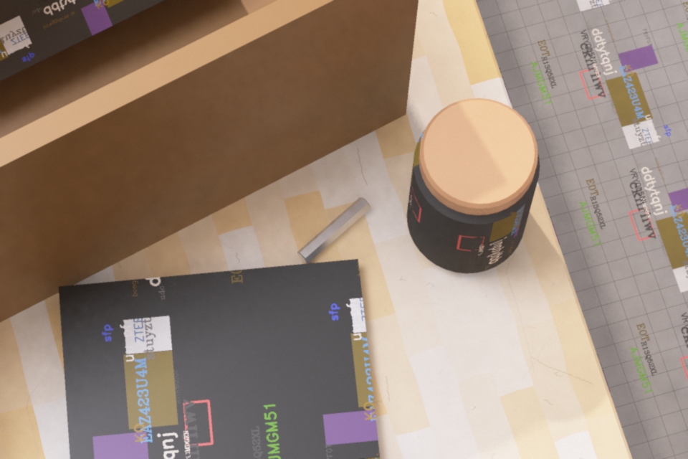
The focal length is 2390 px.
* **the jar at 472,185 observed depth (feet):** 4.3
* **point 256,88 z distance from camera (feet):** 4.2
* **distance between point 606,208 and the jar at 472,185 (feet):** 3.3
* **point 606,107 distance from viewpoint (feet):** 7.6
